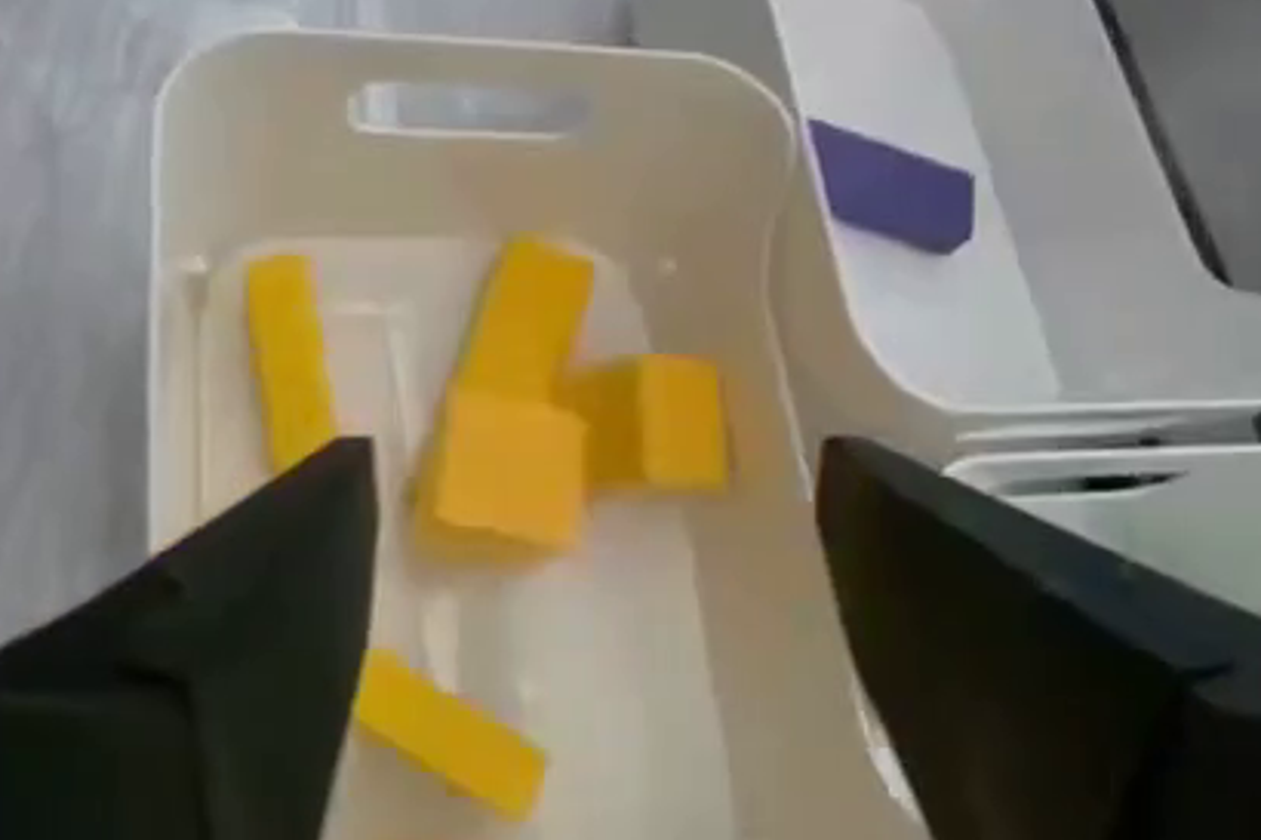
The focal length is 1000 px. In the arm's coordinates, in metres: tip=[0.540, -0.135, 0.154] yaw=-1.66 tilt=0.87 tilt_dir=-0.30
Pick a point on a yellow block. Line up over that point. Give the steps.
Yellow block: pixel (509, 469)
Spot straight below the gripper: (403, 656)
Offset right in the picture ~ 0.017 m
Offset up in the picture ~ 0.036 m
Picture right, in the arm's axes = (cos(yaw), sin(yaw)) = (cos(-1.66), sin(-1.66)) = (-0.089, -0.996)
Picture up, in the arm's axes = (-sin(yaw), cos(yaw)) = (0.996, -0.089)
Move = offset right * picture right + offset up * picture up = 0.017 * (-0.089, -0.996) + 0.036 * (0.996, -0.089) = (0.034, -0.020) m
Goal = tip + move = (0.540, -0.135) + (0.034, -0.020) = (0.574, -0.155) m
Distance to move = sqrt(0.034**2 + (-0.020)**2) = 0.039 m
Already lined up (within 0.02 m)? 0.039 >= 0.02, so no
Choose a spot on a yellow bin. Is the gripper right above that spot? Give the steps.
Yellow bin: pixel (204, 164)
Spot straight below the gripper: (403, 656)
Offset right in the picture ~ -0.054 m
Offset up in the picture ~ 0.097 m
Picture right, in the arm's axes = (cos(yaw), sin(yaw)) = (cos(-1.66), sin(-1.66)) = (-0.089, -0.996)
Picture up, in the arm's axes = (-sin(yaw), cos(yaw)) = (0.996, -0.089)
Move = offset right * picture right + offset up * picture up = -0.054 * (-0.089, -0.996) + 0.097 * (0.996, -0.089) = (0.101, 0.045) m
Goal = tip + move = (0.540, -0.135) + (0.101, 0.045) = (0.641, -0.090) m
Distance to move = sqrt(0.101**2 + 0.045**2) = 0.111 m
Lined up (within 0.02 m)? 0.111 >= 0.02, so no
